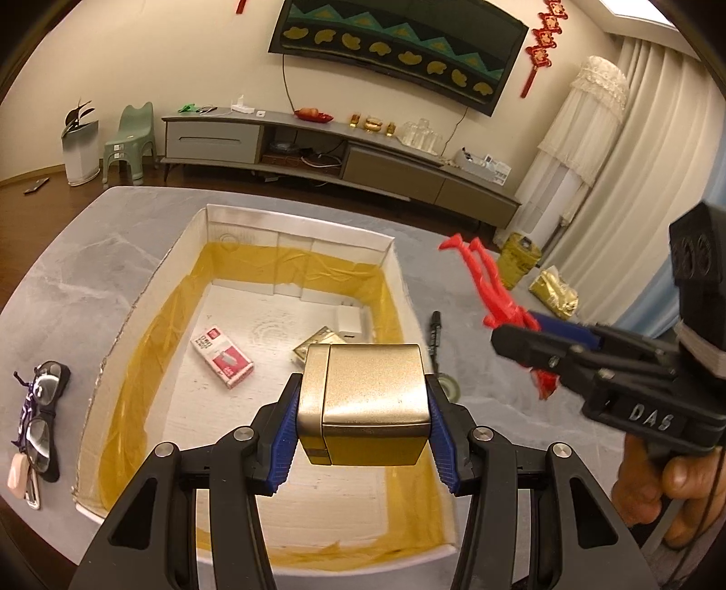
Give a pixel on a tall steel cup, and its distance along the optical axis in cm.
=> This image doesn't seem to have a tall steel cup in it.
Tell me: the point at x=138, y=395 or the point at x=384, y=106, which is nearer the camera?
=> The point at x=138, y=395
Find the white charger and give the pixel.
=> x=348, y=322
Can the camera see the white container right now? Reply YES or NO.
=> YES
What distance separates the gold tin box at x=365, y=400 from the camera?
=> 10.4cm
